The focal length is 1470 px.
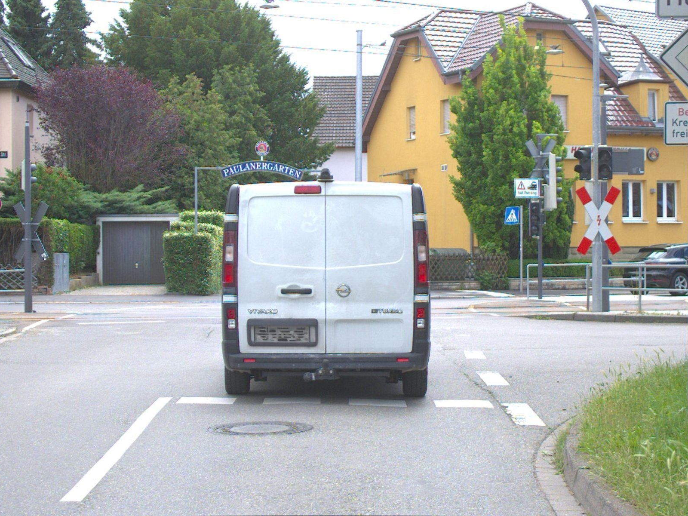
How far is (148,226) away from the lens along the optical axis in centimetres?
5119

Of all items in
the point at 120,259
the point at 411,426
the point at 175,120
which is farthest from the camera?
the point at 175,120

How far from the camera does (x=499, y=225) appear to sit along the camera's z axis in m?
52.0

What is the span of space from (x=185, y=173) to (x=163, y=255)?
8.45 meters

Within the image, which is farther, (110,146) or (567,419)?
(110,146)

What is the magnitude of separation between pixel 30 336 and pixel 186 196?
1474 inches

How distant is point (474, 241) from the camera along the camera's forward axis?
2157 inches

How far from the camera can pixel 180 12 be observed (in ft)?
220

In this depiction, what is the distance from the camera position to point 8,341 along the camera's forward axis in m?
20.6

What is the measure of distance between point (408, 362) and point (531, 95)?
40.4 metres

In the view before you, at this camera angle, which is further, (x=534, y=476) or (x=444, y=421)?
(x=444, y=421)

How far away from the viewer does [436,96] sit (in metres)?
57.4

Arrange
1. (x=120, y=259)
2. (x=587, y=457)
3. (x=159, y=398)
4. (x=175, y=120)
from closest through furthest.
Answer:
(x=587, y=457) → (x=159, y=398) → (x=120, y=259) → (x=175, y=120)

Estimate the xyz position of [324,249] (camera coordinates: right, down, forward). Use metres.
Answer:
(-0.16, -0.07, 12.40)

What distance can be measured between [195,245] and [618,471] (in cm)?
3829

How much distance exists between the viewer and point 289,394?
1368 centimetres

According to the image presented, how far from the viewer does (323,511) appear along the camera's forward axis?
805 centimetres

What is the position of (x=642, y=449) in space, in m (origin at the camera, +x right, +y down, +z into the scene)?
(1.83, 1.16, 9.07)

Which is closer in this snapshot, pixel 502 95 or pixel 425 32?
pixel 502 95

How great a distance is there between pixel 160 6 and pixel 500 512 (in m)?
58.8

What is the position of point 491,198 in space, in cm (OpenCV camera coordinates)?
(518, -210, 5192)

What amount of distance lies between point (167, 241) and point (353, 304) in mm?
39314

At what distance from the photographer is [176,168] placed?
2375 inches
